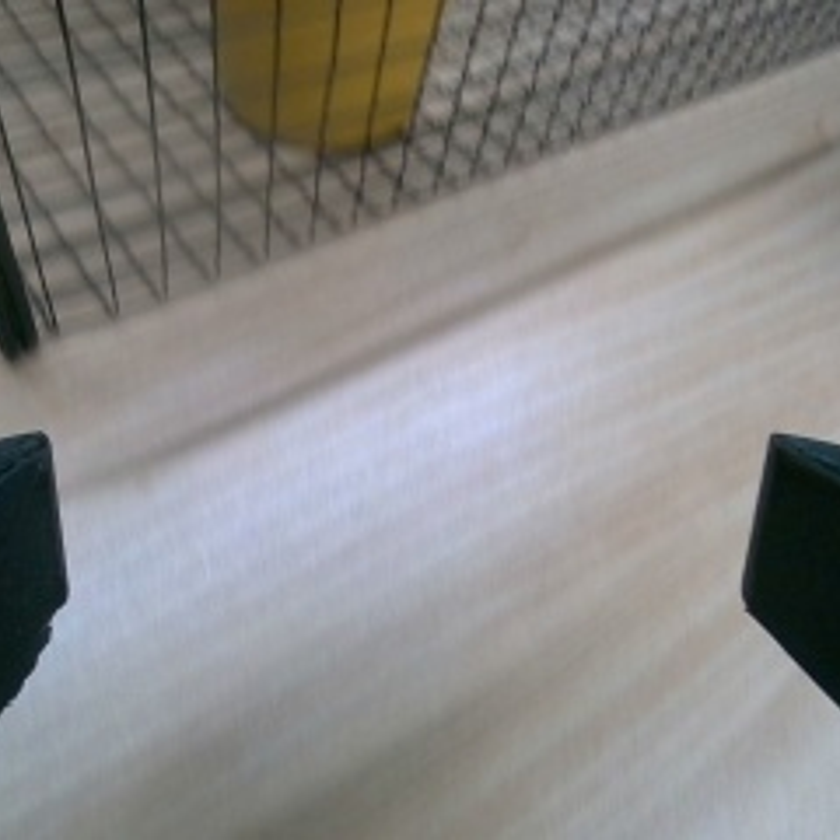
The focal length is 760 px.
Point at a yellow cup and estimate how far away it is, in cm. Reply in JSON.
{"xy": [327, 99], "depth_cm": 18.7}
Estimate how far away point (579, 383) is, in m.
0.179
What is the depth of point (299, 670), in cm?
13.5
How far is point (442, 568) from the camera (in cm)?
14.9
